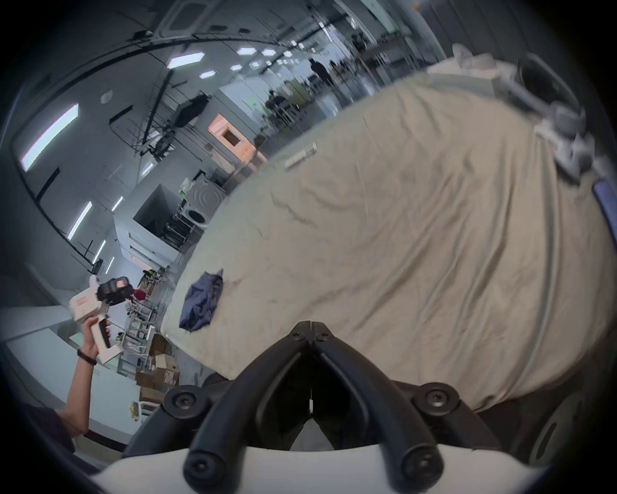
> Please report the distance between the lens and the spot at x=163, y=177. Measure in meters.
It's 5.162 m away.
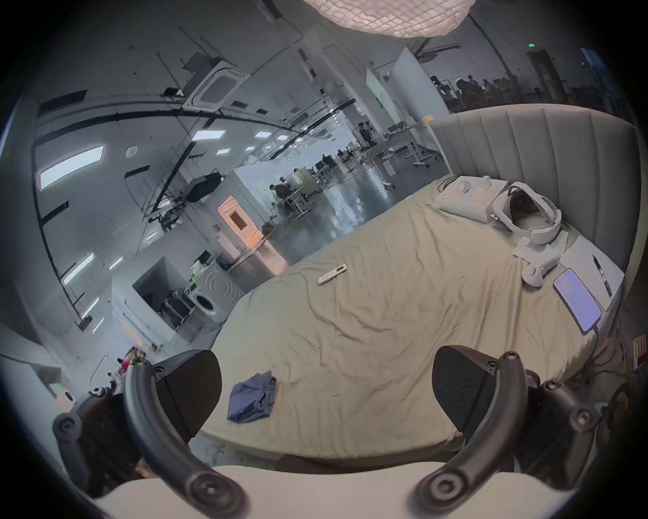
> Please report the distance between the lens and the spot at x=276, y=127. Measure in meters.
It's 6.097 m away.
